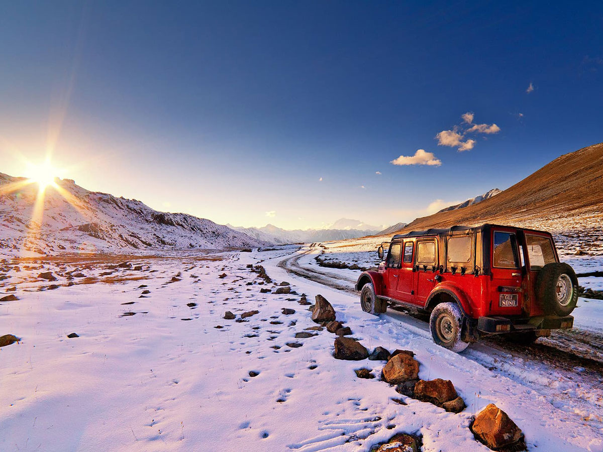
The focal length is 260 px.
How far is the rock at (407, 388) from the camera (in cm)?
409.0
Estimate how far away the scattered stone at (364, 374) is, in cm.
463.3
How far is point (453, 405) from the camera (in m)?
3.58
